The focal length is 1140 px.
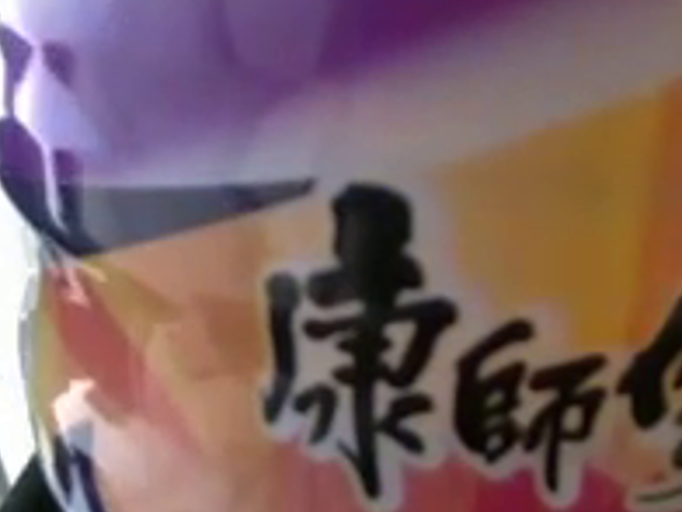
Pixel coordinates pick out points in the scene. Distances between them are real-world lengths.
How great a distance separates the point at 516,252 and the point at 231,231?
0.014 metres

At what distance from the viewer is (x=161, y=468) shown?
62 mm

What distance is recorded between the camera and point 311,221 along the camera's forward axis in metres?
0.054

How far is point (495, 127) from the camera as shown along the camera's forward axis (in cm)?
5.1

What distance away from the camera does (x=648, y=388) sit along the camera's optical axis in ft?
0.184

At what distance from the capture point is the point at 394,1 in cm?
5.0

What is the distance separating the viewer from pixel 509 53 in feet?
0.164

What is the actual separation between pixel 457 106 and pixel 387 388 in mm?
14

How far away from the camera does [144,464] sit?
2.46 inches

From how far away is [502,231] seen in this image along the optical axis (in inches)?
2.08

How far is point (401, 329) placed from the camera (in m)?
0.055

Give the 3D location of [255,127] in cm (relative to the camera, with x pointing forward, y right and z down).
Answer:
(5.3, -0.4, -0.6)

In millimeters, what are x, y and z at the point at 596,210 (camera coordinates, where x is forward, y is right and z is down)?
(52, 12, -2)

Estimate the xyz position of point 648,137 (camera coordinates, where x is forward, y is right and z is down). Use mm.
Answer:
(51, 14, -5)
